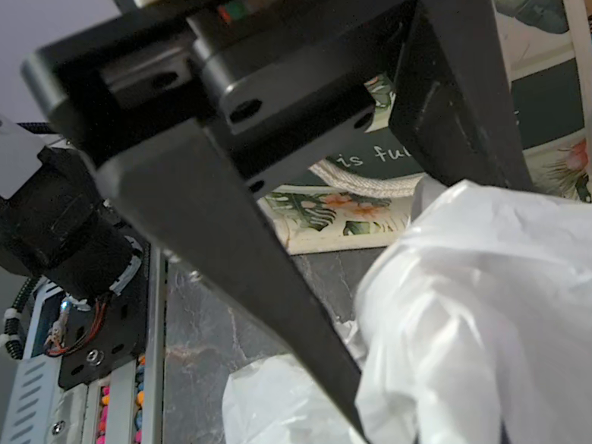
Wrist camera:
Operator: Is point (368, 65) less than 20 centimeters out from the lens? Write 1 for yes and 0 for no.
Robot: 1
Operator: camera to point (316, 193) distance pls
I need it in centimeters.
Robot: 43.1 centimeters
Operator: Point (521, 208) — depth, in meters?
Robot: 0.105 meters
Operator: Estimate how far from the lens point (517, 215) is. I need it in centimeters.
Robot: 10.5 centimeters
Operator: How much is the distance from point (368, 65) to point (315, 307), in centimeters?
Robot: 6.3 centimeters
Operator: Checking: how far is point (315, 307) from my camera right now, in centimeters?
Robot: 12.0 centimeters
